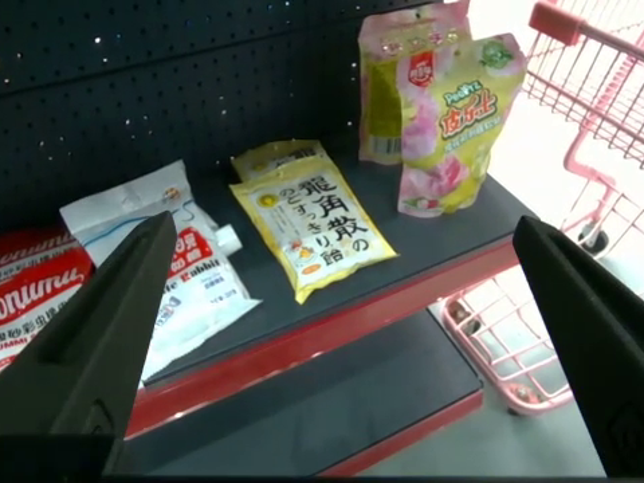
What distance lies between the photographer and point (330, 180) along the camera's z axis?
1.862ft

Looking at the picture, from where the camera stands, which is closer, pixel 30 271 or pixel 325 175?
pixel 30 271

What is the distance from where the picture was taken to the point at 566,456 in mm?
865

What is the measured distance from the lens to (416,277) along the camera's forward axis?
511mm

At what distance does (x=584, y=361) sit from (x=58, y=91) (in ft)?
1.754

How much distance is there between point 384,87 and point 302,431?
56.6 centimetres

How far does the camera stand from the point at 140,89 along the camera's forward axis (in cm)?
50.3

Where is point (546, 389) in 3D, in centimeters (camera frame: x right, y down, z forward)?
(48.1, 32.0, 94.6)

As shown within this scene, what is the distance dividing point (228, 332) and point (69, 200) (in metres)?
0.289

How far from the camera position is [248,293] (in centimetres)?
47.0

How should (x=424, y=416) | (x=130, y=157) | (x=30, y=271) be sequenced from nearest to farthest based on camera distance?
(x=30, y=271)
(x=130, y=157)
(x=424, y=416)

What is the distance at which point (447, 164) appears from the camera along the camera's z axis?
515 millimetres

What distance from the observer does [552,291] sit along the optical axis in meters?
0.111

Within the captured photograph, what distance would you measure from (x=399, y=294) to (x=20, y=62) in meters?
0.462

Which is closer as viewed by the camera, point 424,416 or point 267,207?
point 267,207

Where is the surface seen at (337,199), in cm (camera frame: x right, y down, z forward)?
(1.8, -5.1, 54.4)

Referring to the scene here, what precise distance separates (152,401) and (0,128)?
0.333 m

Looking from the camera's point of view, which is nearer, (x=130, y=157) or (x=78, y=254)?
(x=78, y=254)

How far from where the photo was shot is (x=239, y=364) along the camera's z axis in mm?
439

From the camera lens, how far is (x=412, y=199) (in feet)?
1.807

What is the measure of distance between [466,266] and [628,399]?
1.545ft

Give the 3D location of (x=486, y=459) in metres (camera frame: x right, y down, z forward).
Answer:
(0.317, 0.424, 0.848)

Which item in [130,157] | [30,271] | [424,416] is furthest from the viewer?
[424,416]
